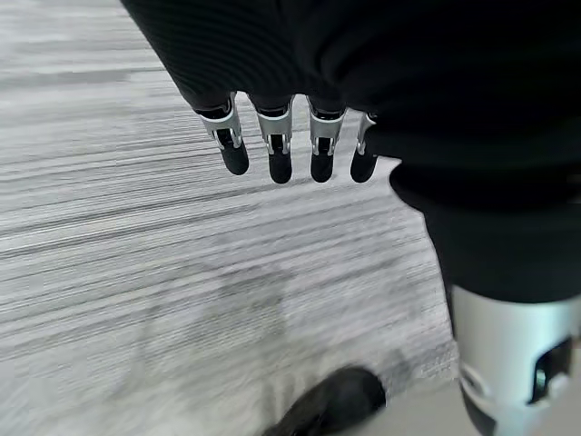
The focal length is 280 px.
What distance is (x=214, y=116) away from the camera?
0.402 ft

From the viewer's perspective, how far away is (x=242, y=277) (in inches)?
13.45

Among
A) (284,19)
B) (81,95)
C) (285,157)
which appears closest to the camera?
(284,19)

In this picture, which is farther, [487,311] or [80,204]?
[80,204]

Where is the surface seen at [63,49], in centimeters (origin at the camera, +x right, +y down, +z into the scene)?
(-38.7, -30.5, 46.3)

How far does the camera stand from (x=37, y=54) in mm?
449

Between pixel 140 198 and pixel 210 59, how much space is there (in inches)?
13.50

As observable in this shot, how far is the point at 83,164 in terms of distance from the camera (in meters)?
0.375

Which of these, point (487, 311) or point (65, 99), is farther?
point (65, 99)

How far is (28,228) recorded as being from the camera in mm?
321

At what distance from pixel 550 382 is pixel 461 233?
50 mm

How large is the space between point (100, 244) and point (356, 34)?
14.46 inches

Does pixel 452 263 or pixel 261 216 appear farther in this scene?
pixel 261 216

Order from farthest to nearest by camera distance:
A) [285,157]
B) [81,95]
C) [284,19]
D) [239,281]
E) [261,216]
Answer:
[81,95]
[261,216]
[239,281]
[285,157]
[284,19]

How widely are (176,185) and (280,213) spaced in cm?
14.6

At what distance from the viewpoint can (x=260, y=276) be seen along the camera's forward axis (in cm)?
34.7

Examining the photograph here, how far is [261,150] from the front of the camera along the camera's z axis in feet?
1.472

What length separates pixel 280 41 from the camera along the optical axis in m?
0.068

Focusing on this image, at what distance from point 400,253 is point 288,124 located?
31.1 centimetres

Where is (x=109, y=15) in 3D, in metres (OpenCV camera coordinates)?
(-0.350, -0.407, 0.523)

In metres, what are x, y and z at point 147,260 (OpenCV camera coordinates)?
(-0.174, 0.030, 0.330)

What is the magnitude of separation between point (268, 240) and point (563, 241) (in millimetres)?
333

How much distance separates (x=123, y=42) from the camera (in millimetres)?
498
